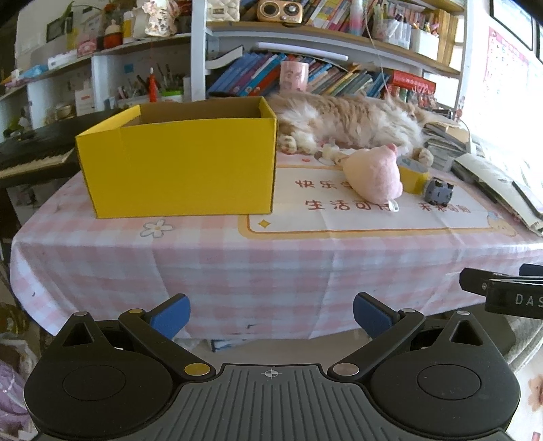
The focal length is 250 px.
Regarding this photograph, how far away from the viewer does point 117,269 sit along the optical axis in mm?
266

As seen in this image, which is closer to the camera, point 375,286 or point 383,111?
point 375,286

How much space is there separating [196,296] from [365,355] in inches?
10.44

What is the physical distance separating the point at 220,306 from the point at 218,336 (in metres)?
0.079

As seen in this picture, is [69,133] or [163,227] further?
[69,133]

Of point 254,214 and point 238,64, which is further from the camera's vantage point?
point 238,64

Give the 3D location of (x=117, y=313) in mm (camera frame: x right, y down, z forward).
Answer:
(-238, 123, 323)

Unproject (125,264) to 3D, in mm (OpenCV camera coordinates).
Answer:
(-174, 37, 261)

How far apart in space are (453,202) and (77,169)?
0.826m

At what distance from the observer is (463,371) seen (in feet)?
0.155

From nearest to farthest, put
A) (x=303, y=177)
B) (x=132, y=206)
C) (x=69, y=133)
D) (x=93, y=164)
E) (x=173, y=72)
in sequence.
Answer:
(x=93, y=164), (x=132, y=206), (x=303, y=177), (x=69, y=133), (x=173, y=72)

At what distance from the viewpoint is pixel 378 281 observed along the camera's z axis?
30.2 centimetres

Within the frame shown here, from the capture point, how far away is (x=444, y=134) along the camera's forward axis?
591 millimetres

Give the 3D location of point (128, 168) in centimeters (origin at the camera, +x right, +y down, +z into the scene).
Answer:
(-16.4, -7.4, 24.8)

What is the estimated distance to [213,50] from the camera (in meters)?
0.780

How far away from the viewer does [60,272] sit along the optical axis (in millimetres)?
268

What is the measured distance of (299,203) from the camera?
1.111ft

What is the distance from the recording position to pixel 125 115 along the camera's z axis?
1.081ft

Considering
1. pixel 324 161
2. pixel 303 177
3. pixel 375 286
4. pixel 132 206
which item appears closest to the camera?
pixel 132 206

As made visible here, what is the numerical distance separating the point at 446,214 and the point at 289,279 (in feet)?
0.954

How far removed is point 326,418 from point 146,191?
0.290 metres

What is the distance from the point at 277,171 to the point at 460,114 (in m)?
0.850

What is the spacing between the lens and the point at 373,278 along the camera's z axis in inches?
11.71
